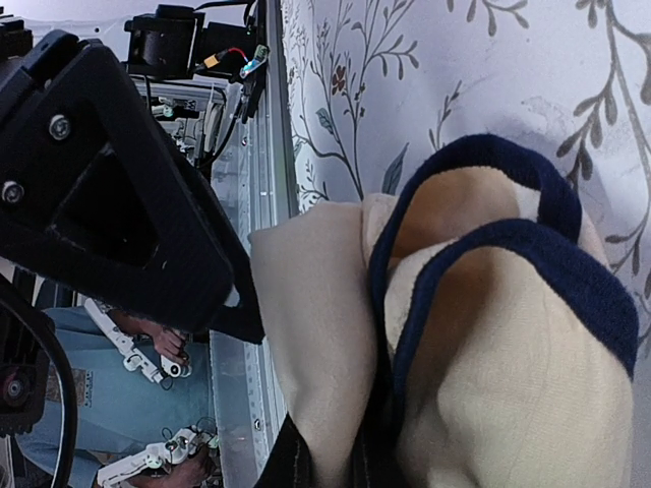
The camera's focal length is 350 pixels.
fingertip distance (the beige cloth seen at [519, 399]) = 5.7 cm
